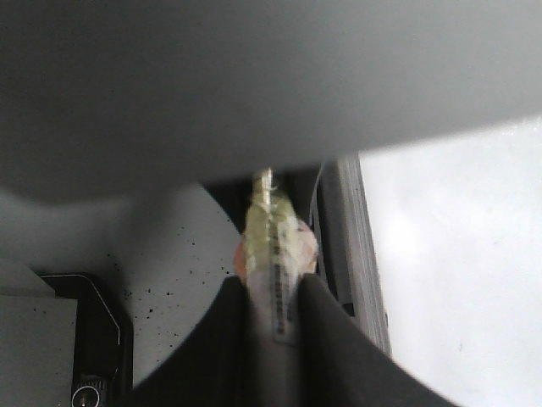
Of point (162, 255) and point (309, 138), which has the smaller depth? Reply in plain English.
When point (162, 255) and point (309, 138) are compared by distance to the camera, the closer is point (309, 138).

Need the farther of point (397, 342) and point (166, 353) from the camera. Reply in plain English.
Measured from the camera, the farther of point (397, 342) and point (166, 353) is point (166, 353).

Can you tell if point (72, 375) is closer to the camera than point (242, 377)? Write 1 for yes and 0 for no.
0

How far is point (260, 319) from where the picture was taken? Reply in plain English.
Point (260, 319) lies at roughly 3.8 inches from the camera.

